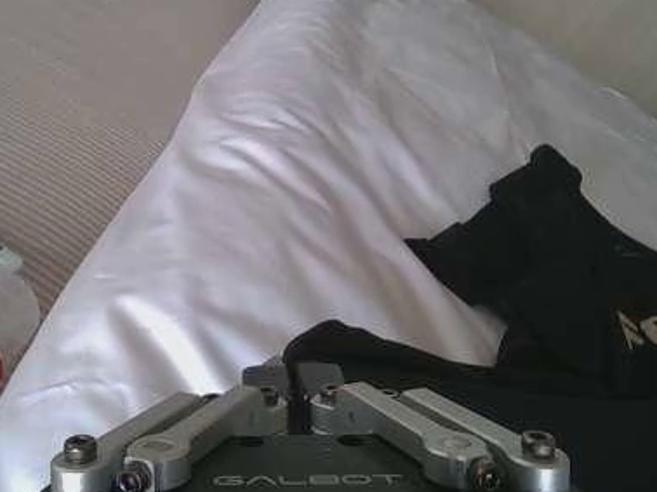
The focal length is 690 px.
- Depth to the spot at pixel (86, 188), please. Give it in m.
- 0.659 metres
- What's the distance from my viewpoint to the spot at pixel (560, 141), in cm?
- 98.0 centimetres
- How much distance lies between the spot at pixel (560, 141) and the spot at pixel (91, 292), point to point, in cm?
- 76.5 centimetres
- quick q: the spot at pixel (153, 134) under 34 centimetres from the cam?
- No
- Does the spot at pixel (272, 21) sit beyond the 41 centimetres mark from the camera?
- Yes
